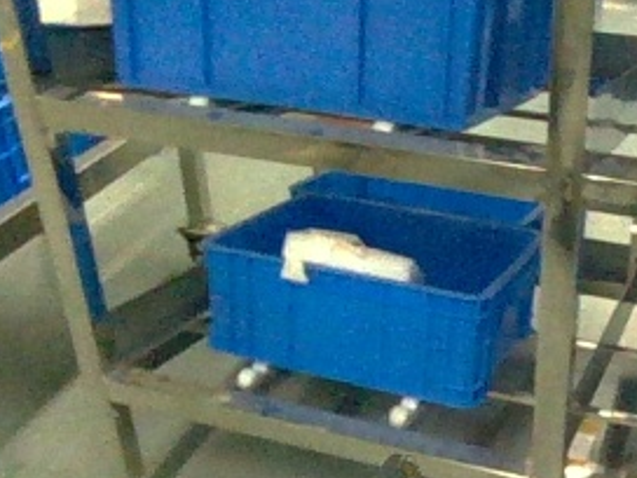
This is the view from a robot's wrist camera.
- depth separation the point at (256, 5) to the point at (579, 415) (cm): 25
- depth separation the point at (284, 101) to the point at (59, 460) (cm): 56
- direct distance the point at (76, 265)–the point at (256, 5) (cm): 44
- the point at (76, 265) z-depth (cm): 129
